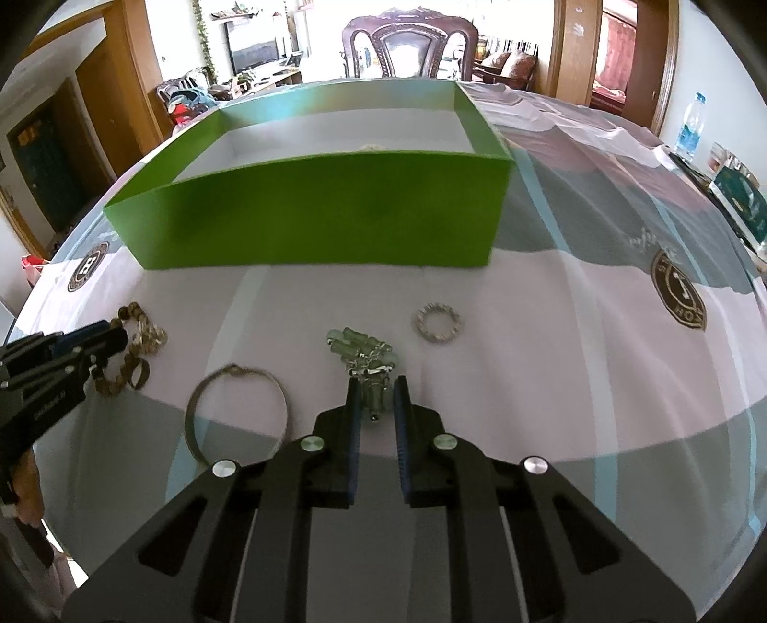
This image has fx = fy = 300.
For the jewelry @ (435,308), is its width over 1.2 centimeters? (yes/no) Yes.
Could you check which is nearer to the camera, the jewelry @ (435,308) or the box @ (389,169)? box
